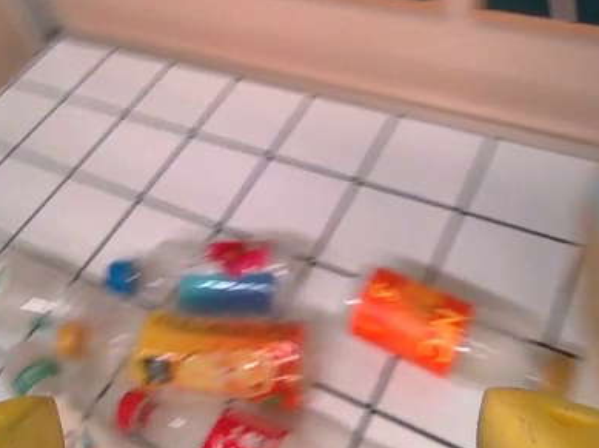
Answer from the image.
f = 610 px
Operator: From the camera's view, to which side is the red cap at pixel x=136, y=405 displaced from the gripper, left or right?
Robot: Left
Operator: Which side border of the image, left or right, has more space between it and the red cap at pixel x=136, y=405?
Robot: Right
